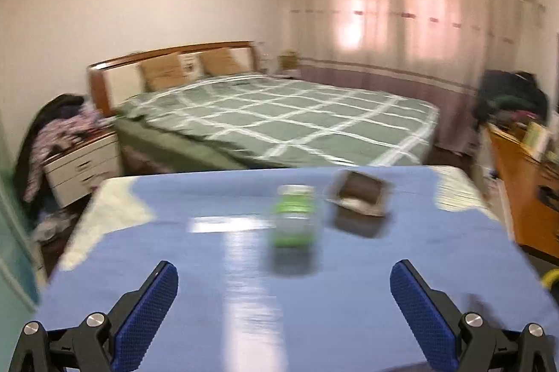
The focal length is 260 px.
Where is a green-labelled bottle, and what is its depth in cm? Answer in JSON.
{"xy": [293, 221], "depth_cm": 25.8}
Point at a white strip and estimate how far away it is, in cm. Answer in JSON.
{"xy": [228, 225], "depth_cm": 31.5}
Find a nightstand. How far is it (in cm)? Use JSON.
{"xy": [83, 168], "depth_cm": 143.4}
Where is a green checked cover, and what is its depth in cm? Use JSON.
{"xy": [283, 121], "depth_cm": 129.7}
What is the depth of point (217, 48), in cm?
241.7
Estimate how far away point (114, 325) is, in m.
0.06
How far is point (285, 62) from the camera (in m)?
3.29
